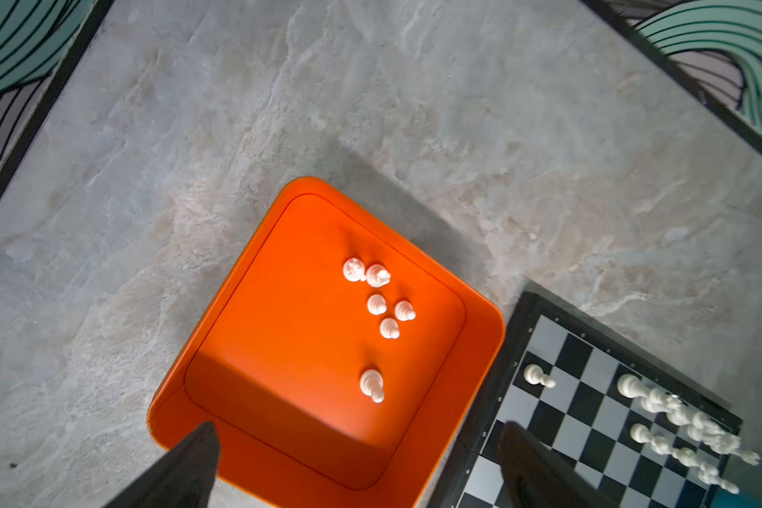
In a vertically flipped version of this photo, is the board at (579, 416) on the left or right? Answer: right
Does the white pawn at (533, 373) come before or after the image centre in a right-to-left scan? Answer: before
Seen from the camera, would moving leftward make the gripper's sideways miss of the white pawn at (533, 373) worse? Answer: yes
